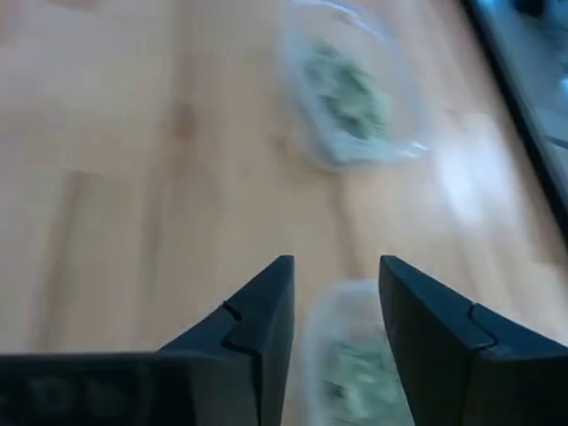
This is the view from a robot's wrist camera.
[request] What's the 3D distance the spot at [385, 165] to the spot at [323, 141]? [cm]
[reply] Roughly 6.9 centimetres.
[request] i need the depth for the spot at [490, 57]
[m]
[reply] About 0.446 metres from the camera.
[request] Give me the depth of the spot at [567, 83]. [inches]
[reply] Around 102.2 inches.
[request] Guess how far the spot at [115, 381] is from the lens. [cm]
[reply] Roughly 3.7 centimetres from the viewpoint.
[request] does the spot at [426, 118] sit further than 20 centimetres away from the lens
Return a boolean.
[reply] True
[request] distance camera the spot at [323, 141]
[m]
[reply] Approximately 0.264 metres.
